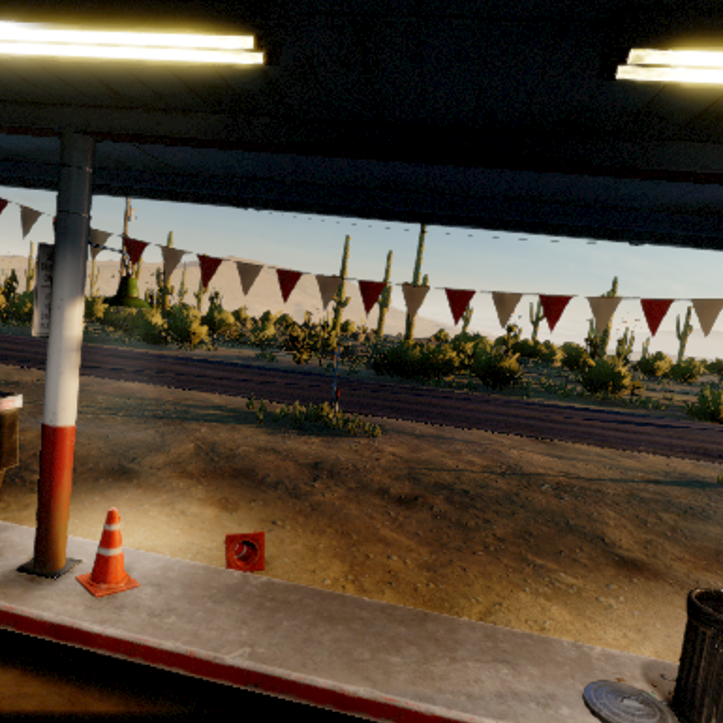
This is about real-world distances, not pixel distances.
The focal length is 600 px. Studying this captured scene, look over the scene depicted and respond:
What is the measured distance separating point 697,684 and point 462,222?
15.6ft

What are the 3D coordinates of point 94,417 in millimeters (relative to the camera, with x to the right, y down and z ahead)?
(-5523, 1186, 11918)

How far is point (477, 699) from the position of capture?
4.38 meters

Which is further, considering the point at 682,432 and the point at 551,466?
the point at 682,432

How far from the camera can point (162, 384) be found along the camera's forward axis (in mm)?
16528

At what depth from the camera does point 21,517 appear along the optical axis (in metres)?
6.80

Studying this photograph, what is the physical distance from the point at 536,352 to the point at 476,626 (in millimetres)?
49146

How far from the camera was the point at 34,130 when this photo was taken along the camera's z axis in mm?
5052

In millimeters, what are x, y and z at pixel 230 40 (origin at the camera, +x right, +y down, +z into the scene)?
(-657, -1568, 2979)

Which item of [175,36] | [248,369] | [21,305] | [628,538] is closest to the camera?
[175,36]

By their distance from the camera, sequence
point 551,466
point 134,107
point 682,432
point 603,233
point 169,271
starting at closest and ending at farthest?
point 134,107, point 603,233, point 169,271, point 551,466, point 682,432

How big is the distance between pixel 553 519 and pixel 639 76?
24.4 feet

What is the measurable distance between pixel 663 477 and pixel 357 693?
409 inches

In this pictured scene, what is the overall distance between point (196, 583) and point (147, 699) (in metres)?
1.45

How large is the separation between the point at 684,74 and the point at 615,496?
360 inches

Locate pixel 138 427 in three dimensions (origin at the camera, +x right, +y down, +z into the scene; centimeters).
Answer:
(-446, 133, 1154)

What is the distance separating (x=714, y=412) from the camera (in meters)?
23.6

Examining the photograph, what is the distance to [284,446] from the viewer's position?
11.5 metres

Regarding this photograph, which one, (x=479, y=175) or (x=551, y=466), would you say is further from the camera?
(x=551, y=466)

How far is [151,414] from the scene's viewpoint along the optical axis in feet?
42.2

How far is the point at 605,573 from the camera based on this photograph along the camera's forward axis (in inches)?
298

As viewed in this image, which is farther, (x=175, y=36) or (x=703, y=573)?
(x=703, y=573)

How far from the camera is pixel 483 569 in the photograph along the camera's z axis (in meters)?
7.17
